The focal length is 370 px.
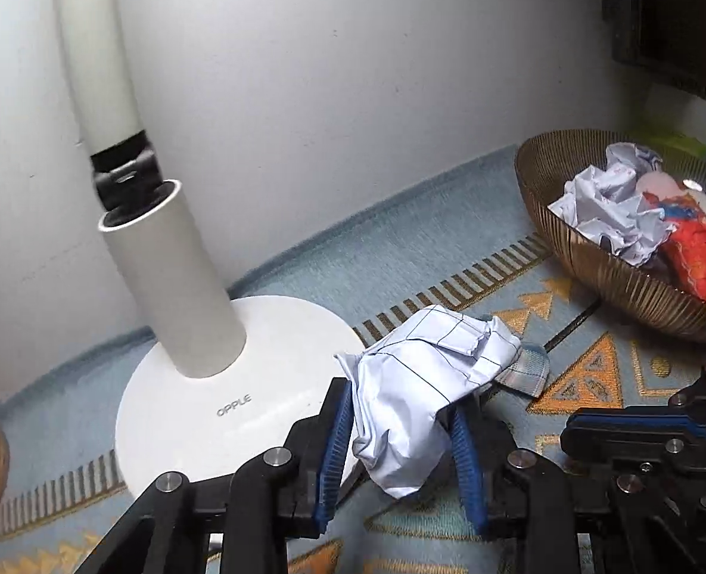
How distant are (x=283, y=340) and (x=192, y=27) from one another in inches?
7.74

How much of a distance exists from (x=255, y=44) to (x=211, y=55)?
28mm

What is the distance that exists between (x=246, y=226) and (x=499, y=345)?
0.638 ft

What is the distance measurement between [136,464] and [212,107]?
207 mm

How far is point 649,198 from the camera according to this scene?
0.163 m

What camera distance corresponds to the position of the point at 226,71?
18.6cm

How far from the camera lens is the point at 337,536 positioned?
0.136 metres

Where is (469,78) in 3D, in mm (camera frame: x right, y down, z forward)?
(95, -180, 266)

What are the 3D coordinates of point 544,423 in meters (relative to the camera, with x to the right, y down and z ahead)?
(0.097, 0.071, 0.160)

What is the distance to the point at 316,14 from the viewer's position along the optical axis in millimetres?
189

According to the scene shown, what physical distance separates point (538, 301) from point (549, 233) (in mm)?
55

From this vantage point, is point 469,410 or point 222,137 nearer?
point 469,410

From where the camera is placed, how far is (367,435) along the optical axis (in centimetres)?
10.7

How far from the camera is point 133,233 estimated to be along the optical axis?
0.137m

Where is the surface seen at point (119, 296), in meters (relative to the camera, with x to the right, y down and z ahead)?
(-0.167, 0.006, 0.223)

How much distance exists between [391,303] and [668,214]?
19.0 centimetres

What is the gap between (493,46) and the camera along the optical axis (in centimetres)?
25.7

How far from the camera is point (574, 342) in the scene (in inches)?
7.65

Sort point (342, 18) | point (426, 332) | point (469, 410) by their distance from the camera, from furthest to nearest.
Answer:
1. point (342, 18)
2. point (426, 332)
3. point (469, 410)

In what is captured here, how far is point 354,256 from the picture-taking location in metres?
0.287

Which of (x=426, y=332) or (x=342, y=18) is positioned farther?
(x=342, y=18)

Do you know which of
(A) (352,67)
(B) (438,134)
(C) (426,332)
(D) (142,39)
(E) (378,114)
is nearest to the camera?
(C) (426,332)

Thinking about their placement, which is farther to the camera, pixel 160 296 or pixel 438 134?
pixel 438 134
